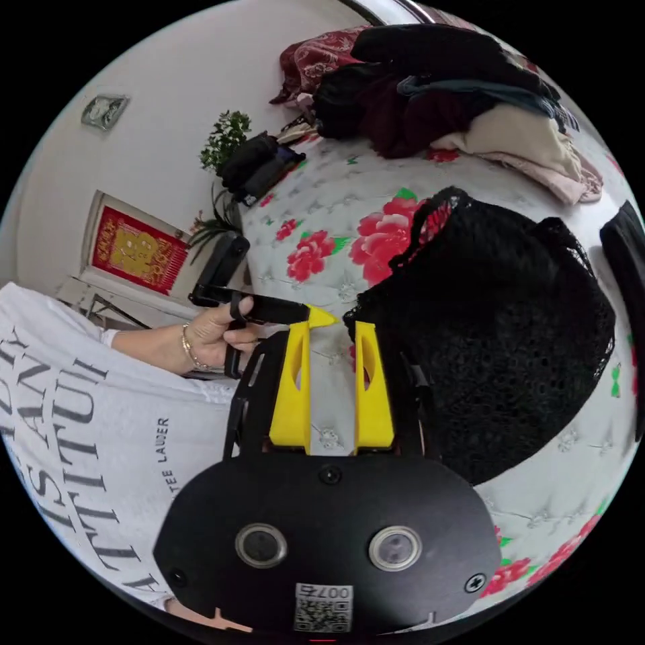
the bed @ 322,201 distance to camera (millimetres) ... 470
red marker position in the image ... no red marker visible
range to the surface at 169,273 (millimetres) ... 1635
